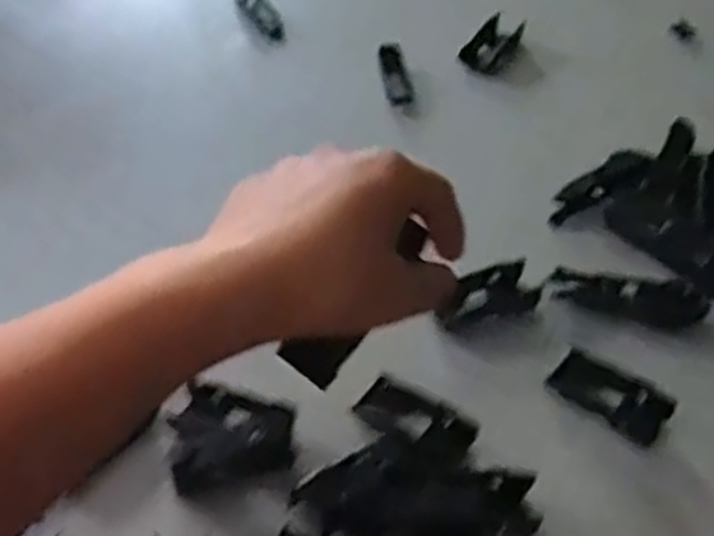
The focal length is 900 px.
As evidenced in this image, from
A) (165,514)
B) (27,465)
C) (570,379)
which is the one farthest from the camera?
(570,379)

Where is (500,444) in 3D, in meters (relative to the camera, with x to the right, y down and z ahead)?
(0.062, 0.076, 0.385)

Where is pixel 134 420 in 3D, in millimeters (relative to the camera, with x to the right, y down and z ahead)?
(-66, 45, 264)

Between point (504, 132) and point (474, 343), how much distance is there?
18.1cm

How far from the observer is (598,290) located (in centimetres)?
44.5

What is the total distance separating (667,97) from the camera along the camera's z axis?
571 millimetres

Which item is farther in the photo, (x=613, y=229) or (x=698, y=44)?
(x=698, y=44)

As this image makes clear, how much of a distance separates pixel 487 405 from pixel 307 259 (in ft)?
0.488

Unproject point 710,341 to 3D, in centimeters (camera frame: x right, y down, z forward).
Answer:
(16.9, 3.5, 42.9)

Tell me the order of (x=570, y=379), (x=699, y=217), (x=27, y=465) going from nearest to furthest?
(x=27, y=465), (x=570, y=379), (x=699, y=217)

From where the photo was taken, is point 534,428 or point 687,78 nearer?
point 534,428

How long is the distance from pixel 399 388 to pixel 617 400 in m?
0.097

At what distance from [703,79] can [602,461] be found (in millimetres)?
310

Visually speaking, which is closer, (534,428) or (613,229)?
(534,428)

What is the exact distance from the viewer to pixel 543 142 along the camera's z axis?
0.545 metres

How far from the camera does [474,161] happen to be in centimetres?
53.5

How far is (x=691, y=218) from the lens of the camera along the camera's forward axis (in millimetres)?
474

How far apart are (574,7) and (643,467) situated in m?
0.358

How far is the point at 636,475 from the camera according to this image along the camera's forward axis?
0.378 metres

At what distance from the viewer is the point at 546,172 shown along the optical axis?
0.525 metres

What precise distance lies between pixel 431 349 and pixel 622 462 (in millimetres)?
97

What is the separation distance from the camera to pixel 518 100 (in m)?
0.571

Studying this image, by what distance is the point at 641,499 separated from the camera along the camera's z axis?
371 mm
